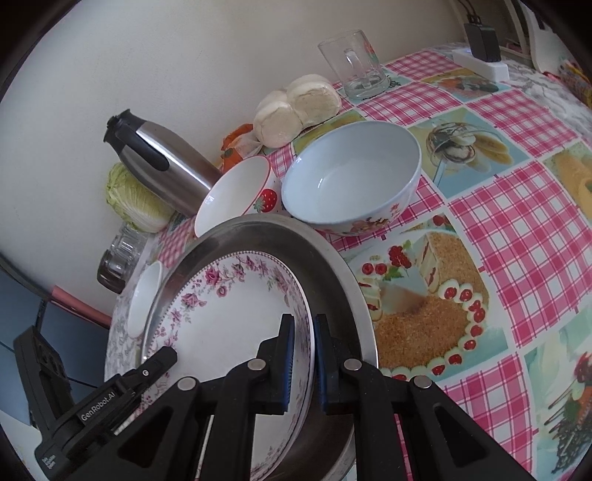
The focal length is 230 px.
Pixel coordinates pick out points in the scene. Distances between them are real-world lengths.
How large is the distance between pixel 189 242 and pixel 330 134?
0.996 ft

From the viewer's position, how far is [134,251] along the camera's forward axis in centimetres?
51.5

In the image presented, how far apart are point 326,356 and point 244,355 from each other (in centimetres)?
8.5

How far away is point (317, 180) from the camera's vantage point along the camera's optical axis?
0.648 ft

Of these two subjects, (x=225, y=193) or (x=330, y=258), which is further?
(x=225, y=193)

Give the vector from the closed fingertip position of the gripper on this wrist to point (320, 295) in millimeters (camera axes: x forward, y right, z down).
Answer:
(2, 11, -16)

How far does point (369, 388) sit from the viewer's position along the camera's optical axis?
63 mm

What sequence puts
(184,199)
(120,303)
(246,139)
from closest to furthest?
(246,139)
(184,199)
(120,303)

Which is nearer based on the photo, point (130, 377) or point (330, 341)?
point (330, 341)

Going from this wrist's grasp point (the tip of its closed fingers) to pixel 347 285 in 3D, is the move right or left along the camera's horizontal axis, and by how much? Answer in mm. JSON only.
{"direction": "right", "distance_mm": 22}

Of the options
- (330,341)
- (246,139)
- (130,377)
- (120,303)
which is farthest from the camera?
(120,303)

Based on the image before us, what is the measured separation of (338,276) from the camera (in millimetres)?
114

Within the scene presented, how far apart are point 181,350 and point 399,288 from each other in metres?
0.190

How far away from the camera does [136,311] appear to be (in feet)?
0.910

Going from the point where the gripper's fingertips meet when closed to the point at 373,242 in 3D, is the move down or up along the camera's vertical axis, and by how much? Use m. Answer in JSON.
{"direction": "up", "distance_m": 0.051}

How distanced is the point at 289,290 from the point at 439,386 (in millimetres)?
113

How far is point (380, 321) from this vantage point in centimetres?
14.8

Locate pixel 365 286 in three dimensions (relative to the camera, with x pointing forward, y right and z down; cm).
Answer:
(16.6, 4.9, 1.9)

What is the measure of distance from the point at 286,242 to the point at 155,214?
1.534 ft

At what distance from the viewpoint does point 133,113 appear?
37.0 centimetres

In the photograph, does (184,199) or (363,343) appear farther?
(184,199)

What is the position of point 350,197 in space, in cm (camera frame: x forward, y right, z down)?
(17.9, 4.2, -5.3)

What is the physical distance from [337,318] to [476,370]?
0.096m

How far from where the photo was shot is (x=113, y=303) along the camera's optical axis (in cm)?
105.2

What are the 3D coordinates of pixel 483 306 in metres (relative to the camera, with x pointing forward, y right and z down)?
(0.110, 0.118, 0.029)

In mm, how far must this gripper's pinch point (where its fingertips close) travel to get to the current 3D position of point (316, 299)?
17

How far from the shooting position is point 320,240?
130 mm
